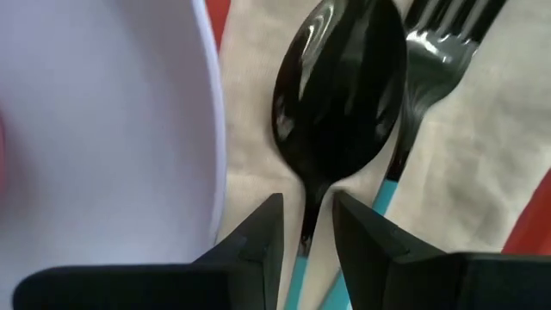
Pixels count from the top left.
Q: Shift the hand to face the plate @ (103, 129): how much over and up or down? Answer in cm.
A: It needs 8.3 centimeters left and 2.6 centimeters up.
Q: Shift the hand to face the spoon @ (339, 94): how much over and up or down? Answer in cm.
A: It needs 1.1 centimeters right and 4.2 centimeters up.
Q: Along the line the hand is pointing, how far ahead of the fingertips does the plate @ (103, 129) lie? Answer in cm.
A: 1.5 centimeters forward.
